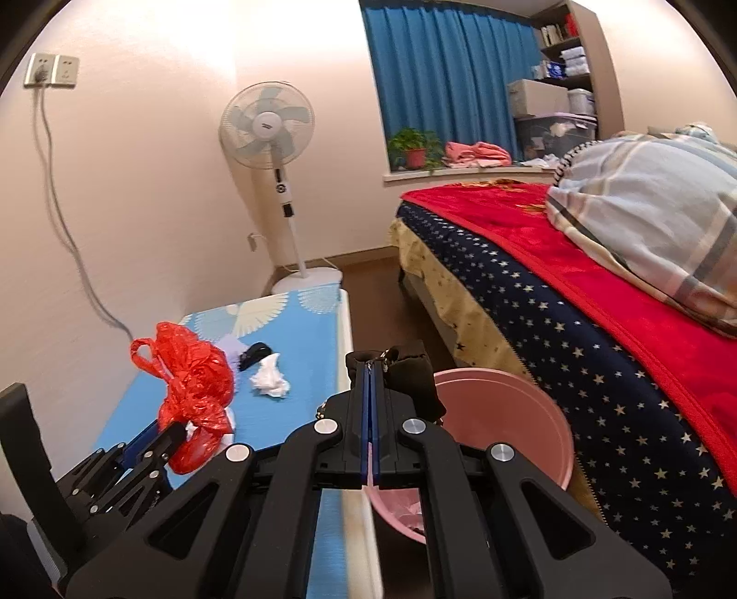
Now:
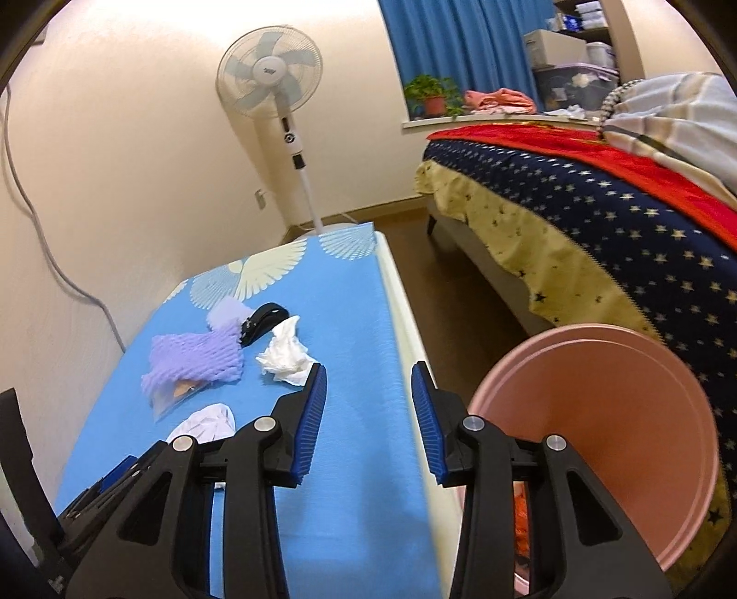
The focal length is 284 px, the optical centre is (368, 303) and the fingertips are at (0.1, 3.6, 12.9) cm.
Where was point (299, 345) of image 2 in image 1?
[278, 372]
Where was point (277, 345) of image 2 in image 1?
[264, 371]
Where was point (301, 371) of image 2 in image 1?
[278, 388]
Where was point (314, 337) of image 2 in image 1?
[288, 368]
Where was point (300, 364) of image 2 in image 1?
[277, 384]
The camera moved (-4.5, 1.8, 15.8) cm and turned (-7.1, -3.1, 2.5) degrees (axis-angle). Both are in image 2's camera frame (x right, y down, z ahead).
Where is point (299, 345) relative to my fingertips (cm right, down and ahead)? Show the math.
Same point in image 1: (278, 372)
Lens distortion: small
With the camera's turn undone = (278, 372) rotated by (7.1, 3.1, -2.5) degrees = (299, 338)
Disparity in y = 338 - 345 = -7 px, too small to triangulate
Estimated depth ≈ 27.2 cm
Right of the camera ≈ -6.8 cm
Down from the camera ≈ 4.2 cm
From the fingertips = (right, down, depth) - fingertips = (-6.8, 4.2, 27.2) - (0.1, 3.6, 12.9) = (-6.9, 0.6, 14.3) cm
If I closed now, would that point be between the fingertips? no
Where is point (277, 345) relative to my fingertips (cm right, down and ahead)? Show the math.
Same point in image 1: (264, 371)
Lens distortion: small
With the camera's turn undone = (264, 371) rotated by (7.1, 3.1, -2.5) degrees = (285, 338)
Disparity in x = 285 - 277 = 8 px, too small to triangulate
Estimated depth ≈ 27.2 cm
Right of the camera ≈ -9.0 cm
Down from the camera ≈ 4.2 cm
From the fingertips = (right, down, depth) - fingertips = (-9.0, 4.2, 27.2) - (0.1, 3.6, 12.9) = (-9.1, 0.6, 14.3) cm
If I closed now, would that point be between the fingertips? no
